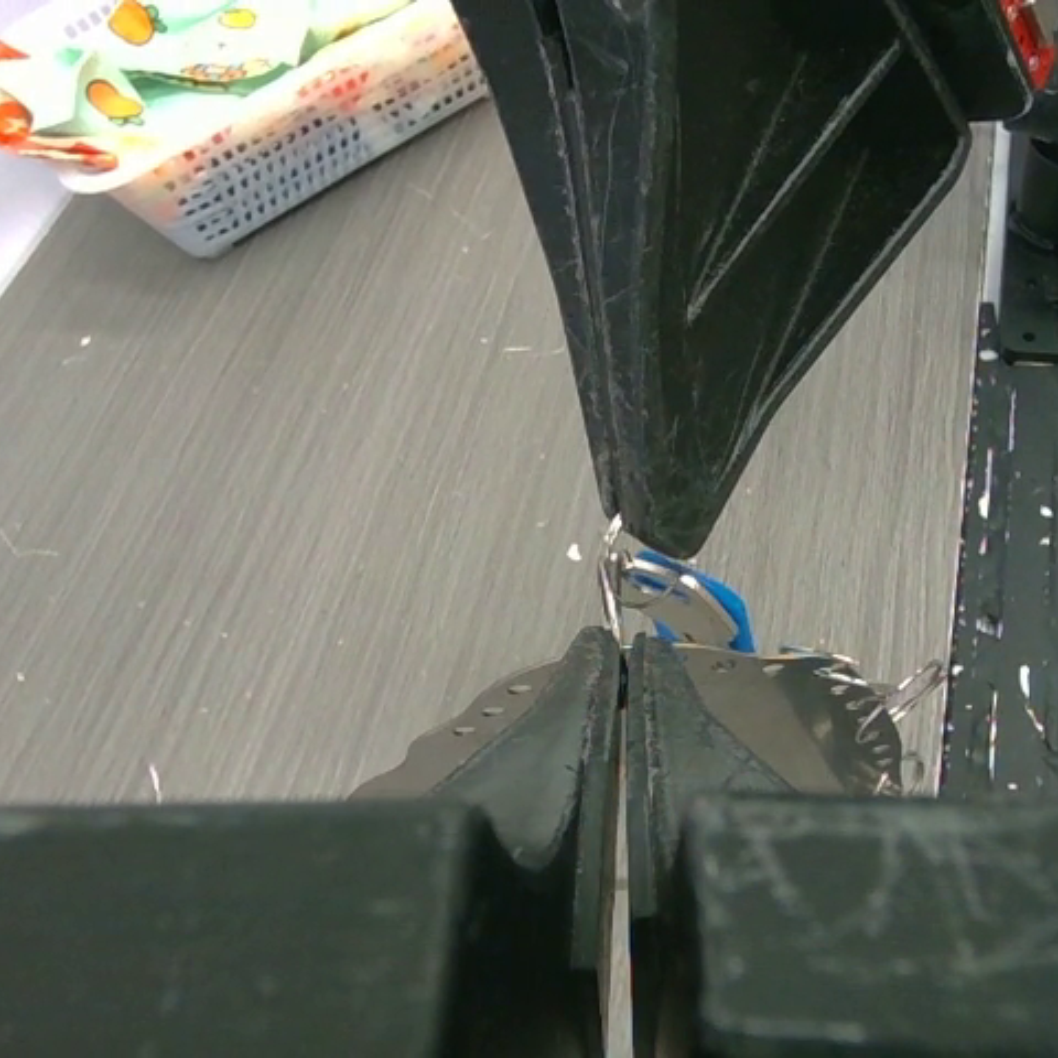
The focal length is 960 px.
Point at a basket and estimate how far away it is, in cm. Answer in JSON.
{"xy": [391, 78], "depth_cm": 65.4}
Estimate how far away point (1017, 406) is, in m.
0.493
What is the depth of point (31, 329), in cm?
68.8
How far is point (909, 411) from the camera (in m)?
0.505
